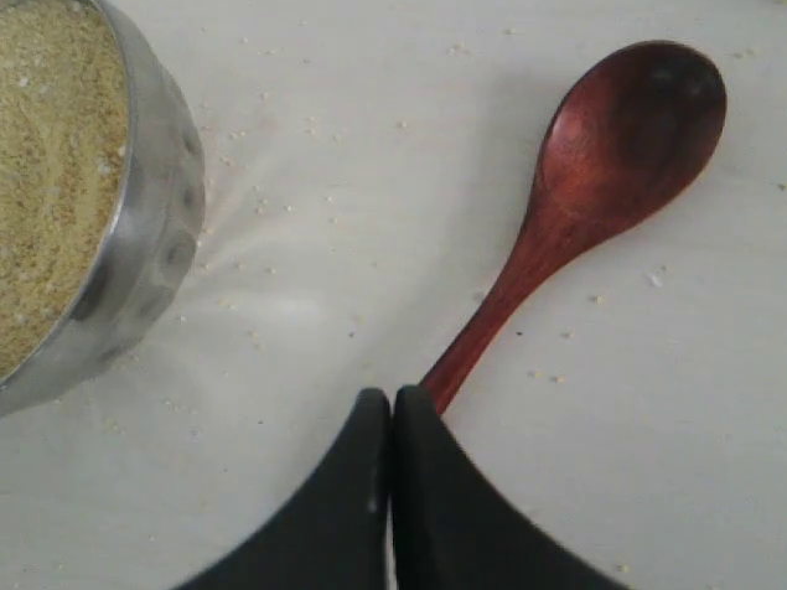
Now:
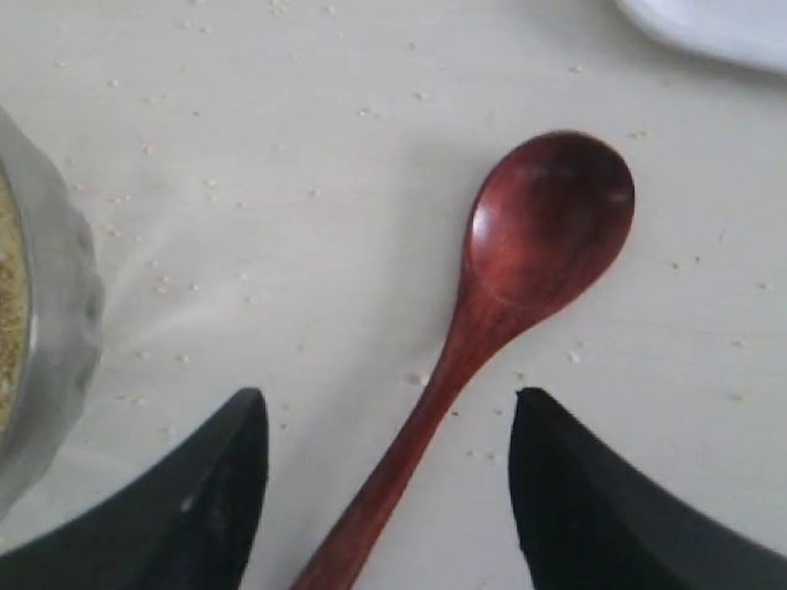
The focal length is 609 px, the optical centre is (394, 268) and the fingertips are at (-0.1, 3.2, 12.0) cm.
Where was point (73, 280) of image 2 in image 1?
[171, 161]
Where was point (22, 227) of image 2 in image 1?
[129, 95]
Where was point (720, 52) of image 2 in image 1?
out of view
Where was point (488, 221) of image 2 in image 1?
[565, 138]
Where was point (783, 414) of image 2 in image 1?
out of view
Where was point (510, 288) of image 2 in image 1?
[582, 202]
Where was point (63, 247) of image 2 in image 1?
[166, 132]
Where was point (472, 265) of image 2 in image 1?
[544, 182]
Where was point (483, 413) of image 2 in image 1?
[548, 335]
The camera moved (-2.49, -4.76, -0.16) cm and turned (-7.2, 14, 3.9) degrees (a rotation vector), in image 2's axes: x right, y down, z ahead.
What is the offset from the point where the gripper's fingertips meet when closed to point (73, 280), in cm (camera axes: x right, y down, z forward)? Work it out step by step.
Match in image 1: (171, 161)
Lens distortion: small
With the camera's turn undone = (171, 161) rotated by (7.2, -14, -3.9) degrees = (-41, 83)
Parallax in y = 83 - 280 = -197 px
Pixels from centre = 83 - 268 = -185 px
Depth = (focal length * move down - pixels from centre * move ahead) / parallax = (609 * (-4.76) - (-185) * (-0.16)) / (-197) = (-2898.84 - 29.6) / (-197) = -2928.44 / (-197) = 14.9 cm
Right of the camera ≈ -7.7 cm
Down from the camera ≈ 0.3 cm
Offset = (right, down, depth) - fingertips = (-7.7, 0.3, 14.9) - (-0.1, 3.2, 12.0) = (-7.6, -2.9, 2.9) cm
Is that point where the fingertips would close? no
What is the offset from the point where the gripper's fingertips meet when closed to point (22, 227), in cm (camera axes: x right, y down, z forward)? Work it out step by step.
Match in image 1: (129, 95)
Lens distortion: small
With the camera's turn undone = (129, 95) rotated by (7.2, -14, -3.9) degrees = (-111, 0)
Parallax in y = 0 - 227 = -227 px
Pixels from centre = 0 - 268 = -268 px
Depth = (focal length * move down - pixels from centre * move ahead) / parallax = (609 * (-4.76) - (-268) * (-0.16)) / (-227) = (-2898.84 - 42.88) / (-227) = -2941.72 / (-227) = 13.0 cm
Right of the camera = (x - centre x) * depth / focal length = (22 - 394) * 13.0 / 609 = -7.9 cm
Down from the camera = (y - centre y) * depth / focal length = (227 - 268) * 13.0 / 609 = -0.9 cm
Offset = (right, down, depth) - fingertips = (-7.9, -0.9, 13.0) - (-0.1, 3.2, 12.0) = (-7.8, -4.1, 1.0) cm
Is that point where the fingertips would close? no
